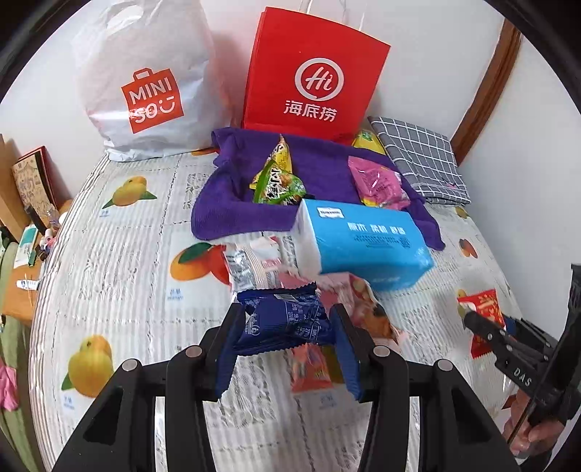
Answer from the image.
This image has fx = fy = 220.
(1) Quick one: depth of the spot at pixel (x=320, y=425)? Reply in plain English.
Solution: 148 mm or so.
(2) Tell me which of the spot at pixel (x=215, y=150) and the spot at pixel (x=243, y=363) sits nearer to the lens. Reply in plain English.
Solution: The spot at pixel (x=243, y=363).
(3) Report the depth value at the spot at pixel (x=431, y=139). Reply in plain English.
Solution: Close to 480 mm.
